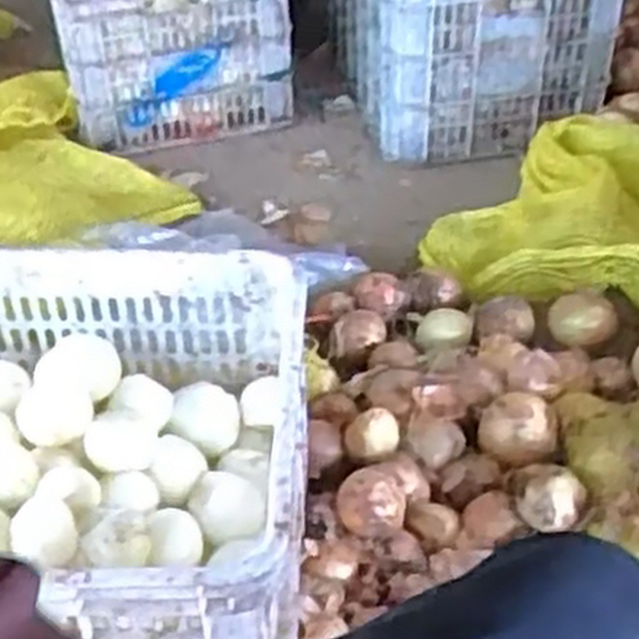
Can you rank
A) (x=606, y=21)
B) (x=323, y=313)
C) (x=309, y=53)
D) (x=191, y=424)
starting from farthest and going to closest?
(x=309, y=53) > (x=606, y=21) > (x=323, y=313) > (x=191, y=424)

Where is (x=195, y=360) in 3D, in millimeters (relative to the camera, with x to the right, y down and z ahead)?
(-117, 38, 1012)

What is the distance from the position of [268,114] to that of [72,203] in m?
0.35

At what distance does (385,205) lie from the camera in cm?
143.4

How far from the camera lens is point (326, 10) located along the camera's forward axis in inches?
66.16

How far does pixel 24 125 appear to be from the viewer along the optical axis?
5.174 ft

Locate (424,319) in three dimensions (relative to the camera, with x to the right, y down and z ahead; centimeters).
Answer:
(11.7, 0.0, 120.4)

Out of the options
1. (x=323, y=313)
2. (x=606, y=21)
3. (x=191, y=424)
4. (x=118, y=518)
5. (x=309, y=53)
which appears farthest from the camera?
(x=309, y=53)

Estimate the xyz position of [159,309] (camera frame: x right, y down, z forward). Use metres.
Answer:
(-0.146, -0.009, 0.977)

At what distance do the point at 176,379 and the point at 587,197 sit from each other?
0.51 meters

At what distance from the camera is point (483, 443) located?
3.453 feet

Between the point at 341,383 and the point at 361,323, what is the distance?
0.09 m

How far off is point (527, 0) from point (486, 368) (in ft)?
1.68

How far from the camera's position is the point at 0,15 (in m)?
1.95

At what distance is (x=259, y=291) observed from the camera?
0.95 metres

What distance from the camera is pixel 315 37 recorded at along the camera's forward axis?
1718mm

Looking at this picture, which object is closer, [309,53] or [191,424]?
[191,424]

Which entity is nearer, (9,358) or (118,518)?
(118,518)

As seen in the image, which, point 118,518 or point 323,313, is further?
point 323,313

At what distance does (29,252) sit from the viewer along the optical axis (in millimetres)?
965

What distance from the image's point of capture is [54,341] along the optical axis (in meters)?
1.00

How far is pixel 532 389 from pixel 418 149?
1.779 feet

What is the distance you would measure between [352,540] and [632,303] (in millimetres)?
428
